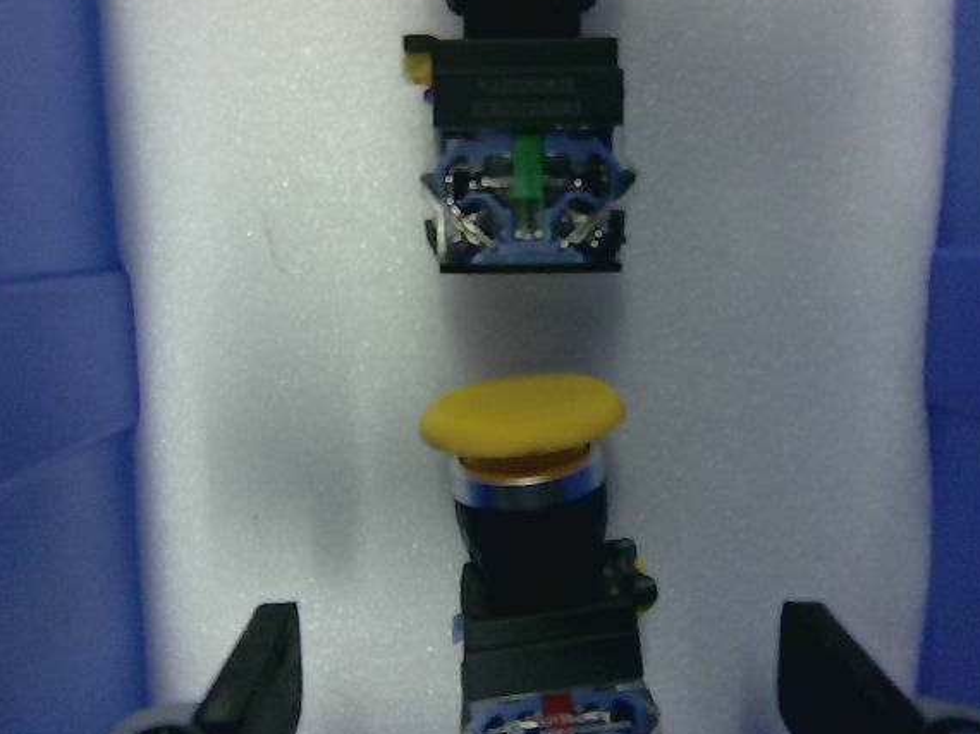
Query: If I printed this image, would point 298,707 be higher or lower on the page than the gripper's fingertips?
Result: lower
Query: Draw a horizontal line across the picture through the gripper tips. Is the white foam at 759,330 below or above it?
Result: above
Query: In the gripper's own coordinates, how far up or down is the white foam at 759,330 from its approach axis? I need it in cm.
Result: up 5.6
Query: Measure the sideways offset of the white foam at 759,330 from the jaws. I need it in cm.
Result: right 4.6
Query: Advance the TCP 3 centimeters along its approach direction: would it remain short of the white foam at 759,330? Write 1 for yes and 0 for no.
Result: 0
